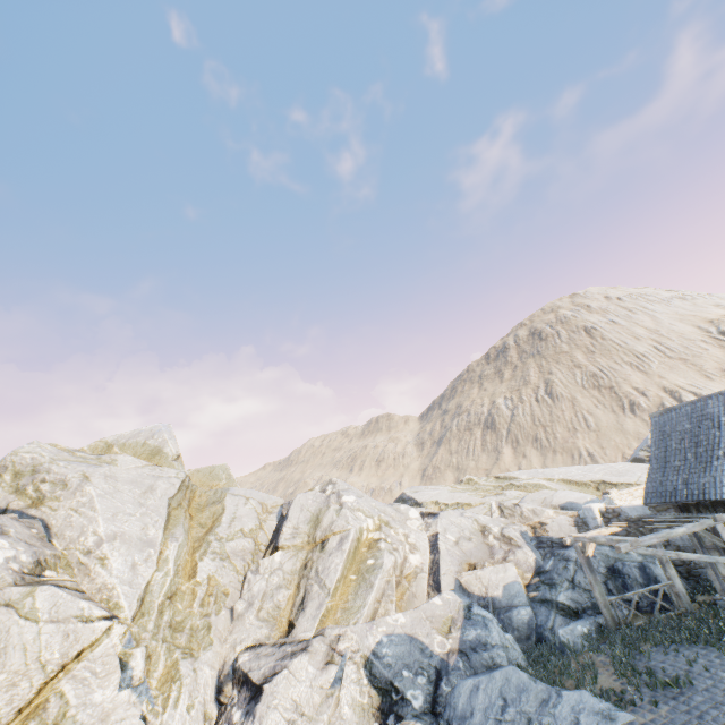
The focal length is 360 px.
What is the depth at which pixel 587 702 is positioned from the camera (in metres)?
8.60

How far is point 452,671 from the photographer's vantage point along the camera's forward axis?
34.0ft

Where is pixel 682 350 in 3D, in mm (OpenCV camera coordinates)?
(57879, -2151, 65562)

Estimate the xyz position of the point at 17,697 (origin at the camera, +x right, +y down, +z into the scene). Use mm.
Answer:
(-8772, 8513, 9219)

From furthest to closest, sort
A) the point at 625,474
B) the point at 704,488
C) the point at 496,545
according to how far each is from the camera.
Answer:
the point at 625,474 > the point at 496,545 > the point at 704,488

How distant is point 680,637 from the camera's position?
10664mm

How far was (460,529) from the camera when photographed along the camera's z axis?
59.3ft

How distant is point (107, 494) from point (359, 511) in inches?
419

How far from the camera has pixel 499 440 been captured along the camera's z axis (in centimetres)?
7250

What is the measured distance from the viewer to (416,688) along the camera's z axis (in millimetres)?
10109

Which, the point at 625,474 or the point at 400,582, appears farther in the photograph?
the point at 625,474

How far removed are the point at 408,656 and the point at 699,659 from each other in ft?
25.2

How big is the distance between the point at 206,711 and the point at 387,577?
6854mm

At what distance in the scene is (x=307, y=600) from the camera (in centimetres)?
1319

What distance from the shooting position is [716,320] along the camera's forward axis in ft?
229

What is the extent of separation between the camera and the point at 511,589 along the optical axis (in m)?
14.5

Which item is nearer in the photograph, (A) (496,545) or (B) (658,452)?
(B) (658,452)

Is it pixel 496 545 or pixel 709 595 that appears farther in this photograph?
pixel 496 545

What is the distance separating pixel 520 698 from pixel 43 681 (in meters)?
12.4

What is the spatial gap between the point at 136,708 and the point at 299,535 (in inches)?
290

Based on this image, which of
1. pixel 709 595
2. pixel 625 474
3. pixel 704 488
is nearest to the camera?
pixel 704 488

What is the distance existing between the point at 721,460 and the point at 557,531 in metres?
9.44

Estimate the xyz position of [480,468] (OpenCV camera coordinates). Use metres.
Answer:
(22.51, 20.14, 68.94)
